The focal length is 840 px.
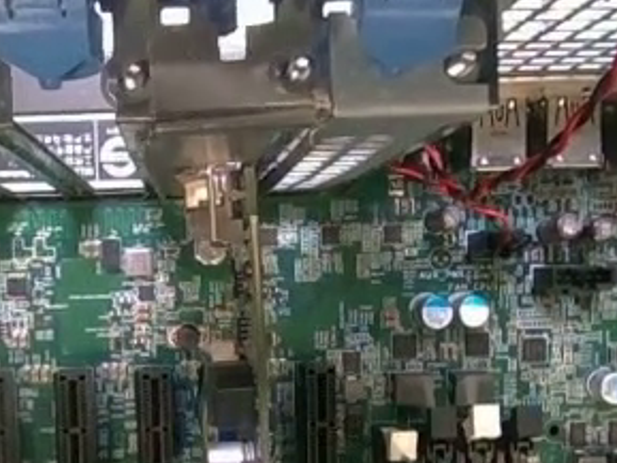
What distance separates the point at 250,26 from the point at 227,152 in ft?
0.10

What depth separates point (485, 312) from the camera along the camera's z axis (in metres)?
0.21

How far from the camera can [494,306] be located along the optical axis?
0.22m

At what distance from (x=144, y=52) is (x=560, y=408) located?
164 mm

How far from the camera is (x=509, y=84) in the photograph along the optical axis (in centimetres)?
19.2

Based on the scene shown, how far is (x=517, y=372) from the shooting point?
0.737 ft

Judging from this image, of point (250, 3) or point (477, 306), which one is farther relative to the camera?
point (477, 306)

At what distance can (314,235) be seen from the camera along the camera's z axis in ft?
0.71

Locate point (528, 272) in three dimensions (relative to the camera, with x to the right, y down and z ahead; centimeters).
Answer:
(5.5, 1.1, 22.6)

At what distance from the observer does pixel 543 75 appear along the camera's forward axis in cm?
19.1

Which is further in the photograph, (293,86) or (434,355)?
(434,355)

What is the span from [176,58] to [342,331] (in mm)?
125

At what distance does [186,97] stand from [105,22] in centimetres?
1.3

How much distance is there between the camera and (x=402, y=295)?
8.69 inches

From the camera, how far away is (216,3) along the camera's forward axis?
4.12 inches

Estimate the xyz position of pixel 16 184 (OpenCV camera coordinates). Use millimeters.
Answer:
(-65, -11, 181)

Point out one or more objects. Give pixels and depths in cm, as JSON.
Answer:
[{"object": "green motherboard", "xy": [124, 316], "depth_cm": 20.9}]

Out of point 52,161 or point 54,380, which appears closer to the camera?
point 52,161
